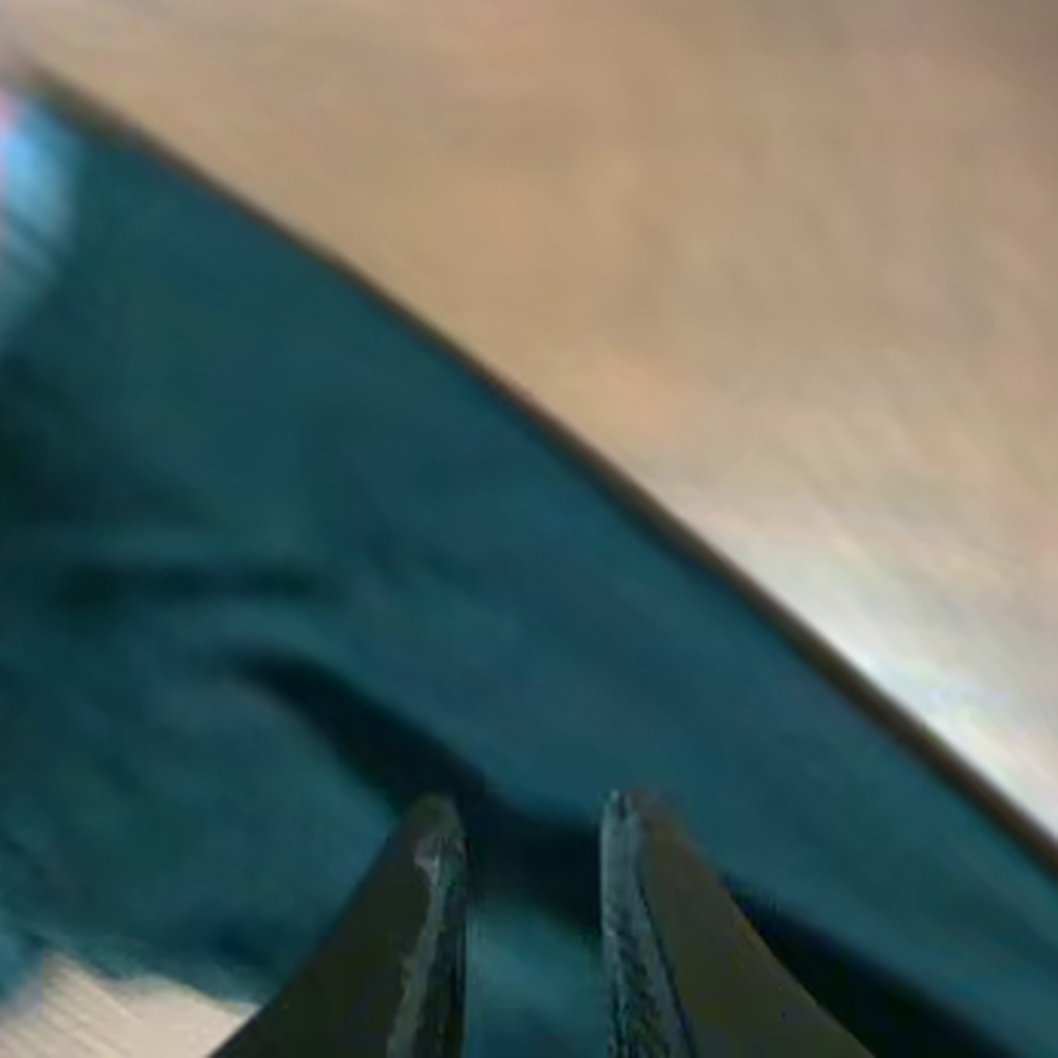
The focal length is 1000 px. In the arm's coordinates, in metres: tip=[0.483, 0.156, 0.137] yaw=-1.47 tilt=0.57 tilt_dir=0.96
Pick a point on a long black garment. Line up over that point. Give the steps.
Long black garment: pixel (299, 602)
Spot straight below the gripper: (809, 618)
Gap right in the image ≈ -0.145 m
Gap up in the image ≈ -0.007 m
Image right, in the arm's axes = (cos(yaw), sin(yaw)) = (cos(-1.47), sin(-1.47)) = (0.101, -0.995)
Image up, in the arm's axes = (-sin(yaw), cos(yaw)) = (0.995, 0.101)
Move = gap right × image right + gap up × image up = -0.145 × (0.101, -0.995) + (-0.007) × (0.995, 0.101) = (-0.022, 0.144) m
New position = tip + move = (0.483, 0.156) + (-0.022, 0.144) = (0.461, 0.300) m
Distance to move = √((-0.022)² + 0.144²) = 0.146 m
Lined up to begin with (within 0.02 m)? 0.146 ≥ 0.02, so no
